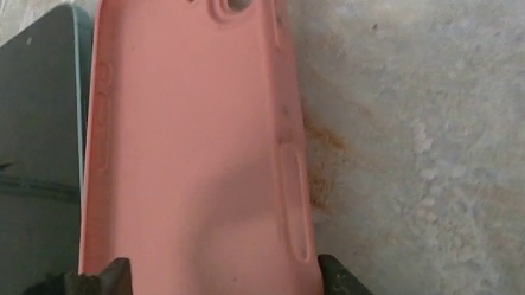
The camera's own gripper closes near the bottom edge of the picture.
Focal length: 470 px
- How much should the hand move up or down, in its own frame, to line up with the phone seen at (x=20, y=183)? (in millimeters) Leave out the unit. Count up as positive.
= -21
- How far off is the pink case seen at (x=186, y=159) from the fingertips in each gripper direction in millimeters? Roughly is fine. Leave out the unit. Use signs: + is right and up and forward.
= [-10, 9, 32]
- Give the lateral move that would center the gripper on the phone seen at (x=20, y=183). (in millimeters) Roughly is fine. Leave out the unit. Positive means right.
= -71
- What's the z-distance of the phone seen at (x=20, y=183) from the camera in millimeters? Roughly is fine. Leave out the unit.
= 163
